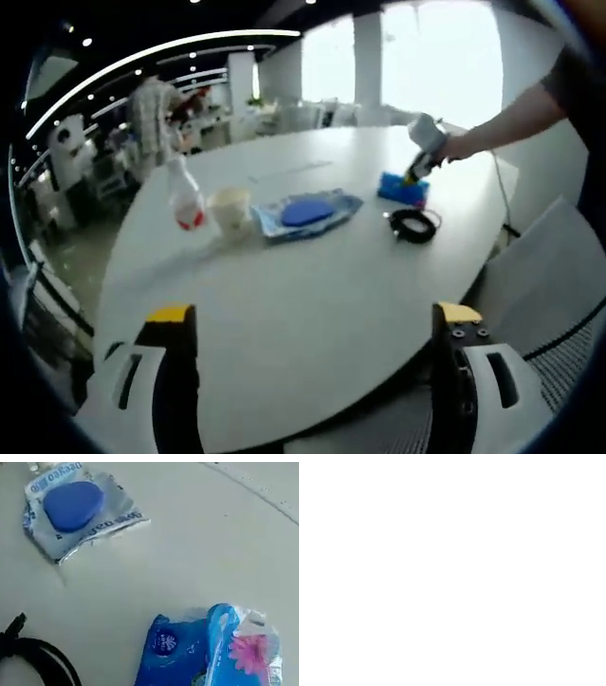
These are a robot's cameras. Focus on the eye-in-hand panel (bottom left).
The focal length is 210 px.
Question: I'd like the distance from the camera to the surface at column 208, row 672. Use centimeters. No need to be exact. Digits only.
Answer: 9

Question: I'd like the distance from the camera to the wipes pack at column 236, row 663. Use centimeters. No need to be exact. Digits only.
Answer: 10

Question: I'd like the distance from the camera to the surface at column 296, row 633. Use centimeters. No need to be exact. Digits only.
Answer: 15

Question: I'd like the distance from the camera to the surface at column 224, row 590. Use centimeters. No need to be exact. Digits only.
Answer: 18

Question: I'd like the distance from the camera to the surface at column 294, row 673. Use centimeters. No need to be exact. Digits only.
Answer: 13

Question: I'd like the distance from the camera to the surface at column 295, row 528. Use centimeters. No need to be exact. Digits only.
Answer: 25

